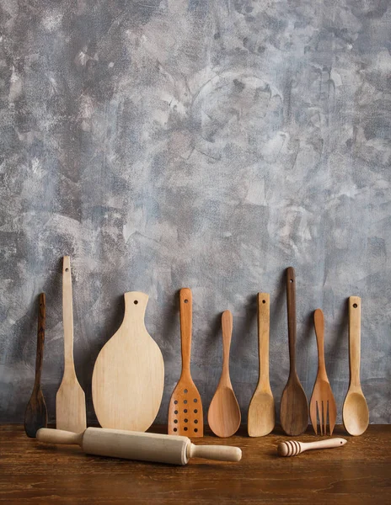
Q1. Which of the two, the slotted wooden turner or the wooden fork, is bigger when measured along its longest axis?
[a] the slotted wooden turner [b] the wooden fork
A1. a

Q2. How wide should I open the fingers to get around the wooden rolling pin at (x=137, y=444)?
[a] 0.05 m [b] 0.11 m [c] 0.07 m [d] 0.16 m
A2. a

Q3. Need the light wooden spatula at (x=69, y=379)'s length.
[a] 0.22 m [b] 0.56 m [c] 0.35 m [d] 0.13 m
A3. c

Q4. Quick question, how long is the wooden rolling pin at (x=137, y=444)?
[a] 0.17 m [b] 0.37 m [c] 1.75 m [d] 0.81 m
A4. b

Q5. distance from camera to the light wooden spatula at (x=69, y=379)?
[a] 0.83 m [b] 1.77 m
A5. b

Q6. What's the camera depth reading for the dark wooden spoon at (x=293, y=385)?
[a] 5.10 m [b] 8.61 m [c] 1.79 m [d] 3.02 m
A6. c

